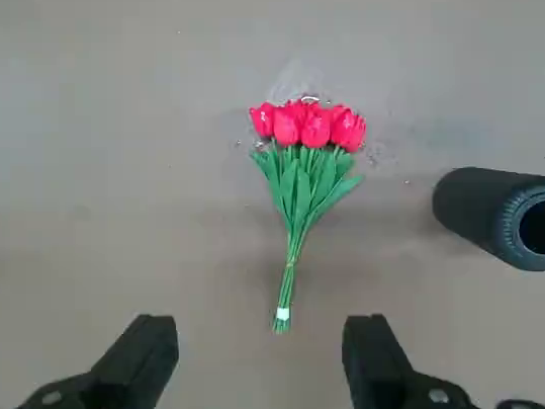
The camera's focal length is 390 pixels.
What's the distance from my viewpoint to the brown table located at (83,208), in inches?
Maybe 23 inches.
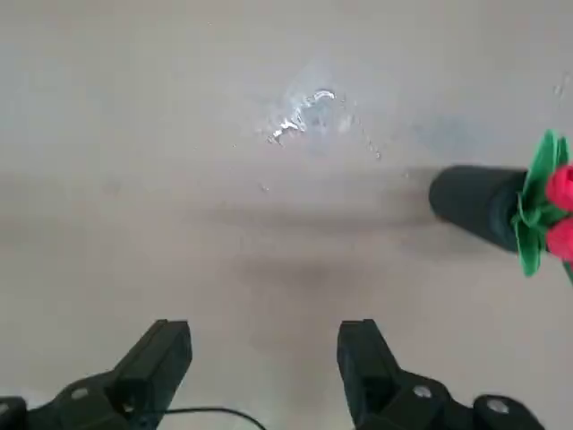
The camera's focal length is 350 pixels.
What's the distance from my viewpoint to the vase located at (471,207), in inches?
Maybe 16 inches.
